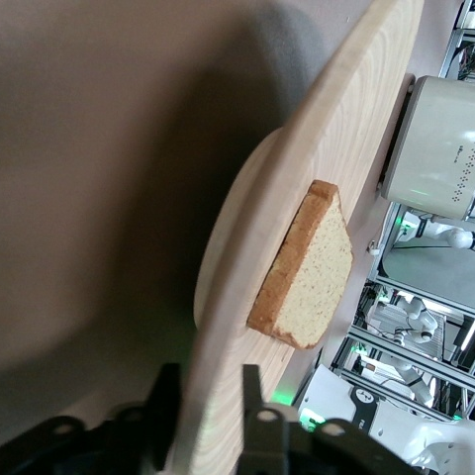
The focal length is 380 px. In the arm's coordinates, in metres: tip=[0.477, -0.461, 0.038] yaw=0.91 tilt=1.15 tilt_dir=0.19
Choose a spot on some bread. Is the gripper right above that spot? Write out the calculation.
Bread: at (312, 268)
Going straight down, the gripper lands at: (148, 351)
Gap right in the image ≈ 0.042 m
Gap up in the image ≈ 0.047 m
Image right, in the arm's axes = (cos(yaw), sin(yaw)) = (cos(0.91), sin(0.91)) = (0.614, 0.790)
Image up, in the arm's axes = (-sin(yaw), cos(yaw)) = (-0.790, 0.614)
Move = gap right · image right + gap up · image up = 0.042 · (0.614, 0.790) + 0.047 · (-0.790, 0.614) = (-0.011, 0.062) m
Goal = tip + move = (0.477, -0.461) + (-0.011, 0.062) = (0.466, -0.399) m
Length of the move = √((-0.011)² + 0.062²) = 0.063 m
Lined up (within 0.02 m)? 0.063 ≥ 0.02, so no
